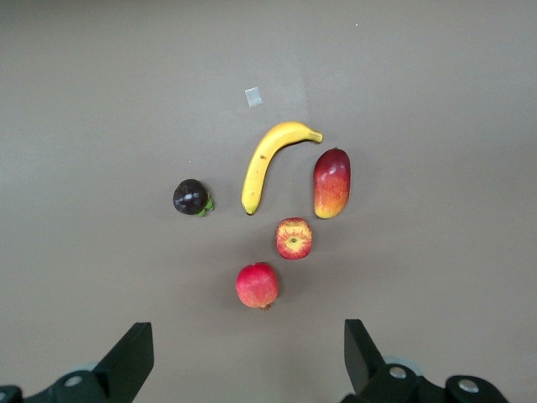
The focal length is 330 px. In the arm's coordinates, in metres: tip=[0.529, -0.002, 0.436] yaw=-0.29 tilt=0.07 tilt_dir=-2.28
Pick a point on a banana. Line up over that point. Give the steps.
Banana: pixel (286, 133)
Where the gripper would land: (272, 202)
Offset right in the picture: about 0.028 m
Offset up in the picture: about 0.121 m
Picture right, in the arm's axes = (cos(yaw), sin(yaw)) = (cos(-0.29), sin(-0.29)) = (0.958, -0.286)
Picture up, in the arm's axes = (-sin(yaw), cos(yaw)) = (0.286, 0.958)
Move = offset right * picture right + offset up * picture up = 0.028 * (0.958, -0.286) + 0.121 * (0.286, 0.958) = (0.061, 0.108) m
Target = tip + move = (0.529, -0.002) + (0.061, 0.108) = (0.590, 0.106) m
Length of the move = sqrt(0.061^2 + 0.108^2) = 0.124 m
Already lined up (within 0.02 m)? 0.124 >= 0.02, so no
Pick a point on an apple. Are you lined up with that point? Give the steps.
Apple: pixel (294, 231)
Where the gripper would land: (272, 202)
Offset right in the picture: about 0.037 m
Offset up in the picture: about -0.042 m
Picture right, in the arm's axes = (cos(yaw), sin(yaw)) = (cos(-0.29), sin(-0.29)) = (0.958, -0.286)
Picture up, in the arm's axes = (-sin(yaw), cos(yaw)) = (0.286, 0.958)
Move = offset right * picture right + offset up * picture up = 0.037 * (0.958, -0.286) + (-0.042) * (0.286, 0.958) = (0.023, -0.051) m
Target = tip + move = (0.529, -0.002) + (0.023, -0.051) = (0.552, -0.053) m
Length of the move = sqrt(0.023^2 + (-0.051)^2) = 0.056 m
Lined up (within 0.02 m)? 0.056 >= 0.02, so no
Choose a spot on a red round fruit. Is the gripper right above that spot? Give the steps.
Red round fruit: pixel (256, 285)
Where the gripper would land: (272, 202)
Offset right in the picture: about -0.030 m
Offset up in the picture: about -0.135 m
Picture right, in the arm's axes = (cos(yaw), sin(yaw)) = (cos(-0.29), sin(-0.29)) = (0.958, -0.286)
Picture up, in the arm's axes = (-sin(yaw), cos(yaw)) = (0.286, 0.958)
Move = offset right * picture right + offset up * picture up = -0.030 * (0.958, -0.286) + (-0.135) * (0.286, 0.958) = (-0.067, -0.121) m
Target = tip + move = (0.529, -0.002) + (-0.067, -0.121) = (0.462, -0.123) m
Length of the move = sqrt((-0.067)^2 + (-0.121)^2) = 0.138 m
Lined up (within 0.02 m)? 0.138 >= 0.02, so no
